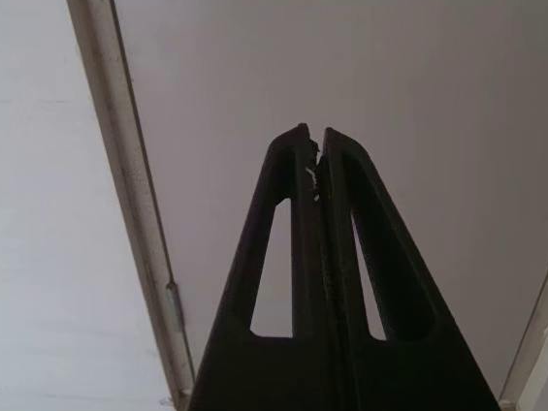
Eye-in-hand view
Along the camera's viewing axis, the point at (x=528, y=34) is 59.8cm out.
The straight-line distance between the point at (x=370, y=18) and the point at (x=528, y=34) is 15.2cm.
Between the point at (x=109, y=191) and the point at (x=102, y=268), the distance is 14.4cm.
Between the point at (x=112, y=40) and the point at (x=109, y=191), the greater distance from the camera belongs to the point at (x=109, y=191).
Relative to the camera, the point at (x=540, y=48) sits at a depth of 60.9cm.
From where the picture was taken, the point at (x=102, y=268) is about 82.5cm away.
